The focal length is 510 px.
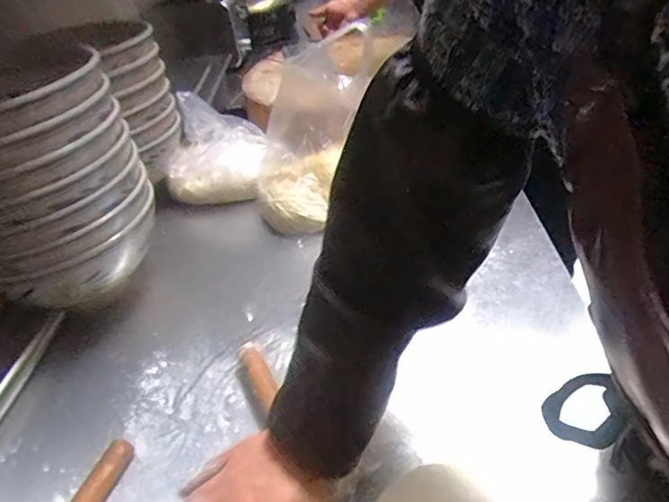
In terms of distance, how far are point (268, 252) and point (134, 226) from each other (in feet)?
0.705

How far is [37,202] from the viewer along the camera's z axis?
0.533m

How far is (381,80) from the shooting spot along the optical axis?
1.008ft

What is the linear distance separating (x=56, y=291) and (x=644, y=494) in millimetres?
628

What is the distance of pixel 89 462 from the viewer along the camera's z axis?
528 mm

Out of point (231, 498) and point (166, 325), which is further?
point (166, 325)

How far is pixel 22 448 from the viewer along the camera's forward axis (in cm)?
53.3

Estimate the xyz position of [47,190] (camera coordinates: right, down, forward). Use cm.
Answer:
(-30.2, -6.4, 53.3)

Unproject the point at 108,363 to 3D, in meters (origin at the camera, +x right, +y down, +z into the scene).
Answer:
(-0.279, 0.139, 0.626)

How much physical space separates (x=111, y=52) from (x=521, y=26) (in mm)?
664

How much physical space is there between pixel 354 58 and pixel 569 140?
0.899 meters

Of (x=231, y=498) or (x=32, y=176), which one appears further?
(x=32, y=176)

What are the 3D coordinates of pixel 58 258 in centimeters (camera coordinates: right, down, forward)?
(-31.0, 0.9, 57.0)

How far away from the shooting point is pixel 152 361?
61.8 cm

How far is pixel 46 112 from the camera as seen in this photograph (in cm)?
50.2

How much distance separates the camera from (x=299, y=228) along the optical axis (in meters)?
0.774

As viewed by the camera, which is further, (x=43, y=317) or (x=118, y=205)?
(x=43, y=317)

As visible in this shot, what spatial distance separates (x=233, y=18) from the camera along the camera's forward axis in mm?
1305

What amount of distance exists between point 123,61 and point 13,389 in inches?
18.27

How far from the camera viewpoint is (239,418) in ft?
1.777

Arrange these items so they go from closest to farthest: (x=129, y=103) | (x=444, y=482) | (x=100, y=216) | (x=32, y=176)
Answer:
(x=444, y=482) < (x=32, y=176) < (x=100, y=216) < (x=129, y=103)

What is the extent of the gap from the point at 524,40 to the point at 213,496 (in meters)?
0.414

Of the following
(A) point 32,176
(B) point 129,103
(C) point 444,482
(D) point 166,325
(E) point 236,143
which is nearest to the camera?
(C) point 444,482
